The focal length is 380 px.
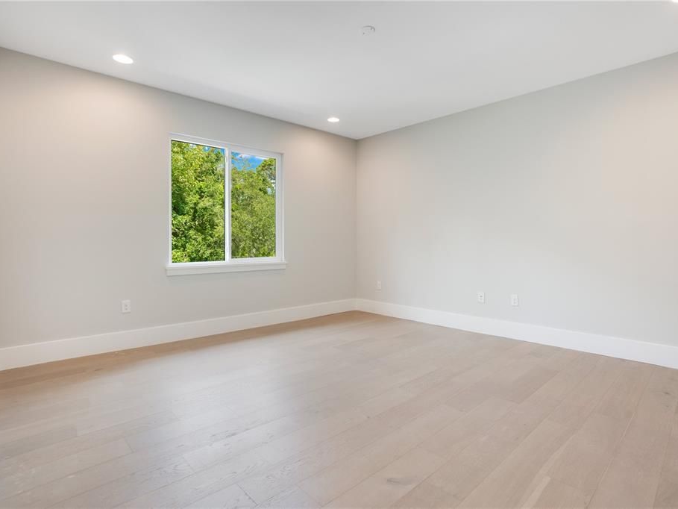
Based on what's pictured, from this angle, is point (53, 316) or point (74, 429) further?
point (53, 316)

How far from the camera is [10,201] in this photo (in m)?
3.04

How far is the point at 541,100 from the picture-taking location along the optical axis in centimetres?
364

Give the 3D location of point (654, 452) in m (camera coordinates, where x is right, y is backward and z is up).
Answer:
(1.54, -1.78, -0.96)

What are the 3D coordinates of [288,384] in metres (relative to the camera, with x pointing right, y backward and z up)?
(-0.36, -2.69, -0.93)

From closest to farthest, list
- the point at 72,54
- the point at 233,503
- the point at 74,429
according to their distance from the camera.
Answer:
1. the point at 233,503
2. the point at 74,429
3. the point at 72,54

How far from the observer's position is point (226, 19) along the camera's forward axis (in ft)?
8.30

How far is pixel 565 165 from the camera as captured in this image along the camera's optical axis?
3.52m

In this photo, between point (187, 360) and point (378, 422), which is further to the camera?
point (187, 360)

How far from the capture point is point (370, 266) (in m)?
5.39

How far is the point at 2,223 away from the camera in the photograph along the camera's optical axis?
3.01 m

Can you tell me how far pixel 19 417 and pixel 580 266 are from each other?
171 inches

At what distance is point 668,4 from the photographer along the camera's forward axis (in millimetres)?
2276

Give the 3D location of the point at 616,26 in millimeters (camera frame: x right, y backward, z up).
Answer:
(1902, -2516, 1561)

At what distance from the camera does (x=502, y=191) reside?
3.97m

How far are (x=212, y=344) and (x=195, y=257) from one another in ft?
3.20

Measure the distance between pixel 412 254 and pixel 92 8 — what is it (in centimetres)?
382

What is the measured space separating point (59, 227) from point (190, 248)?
1142 millimetres

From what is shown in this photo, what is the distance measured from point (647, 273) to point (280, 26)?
3.47m

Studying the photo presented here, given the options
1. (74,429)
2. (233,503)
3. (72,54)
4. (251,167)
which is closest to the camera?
(233,503)

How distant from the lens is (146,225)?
3.68 metres

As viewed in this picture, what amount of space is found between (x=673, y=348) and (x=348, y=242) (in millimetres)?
3717
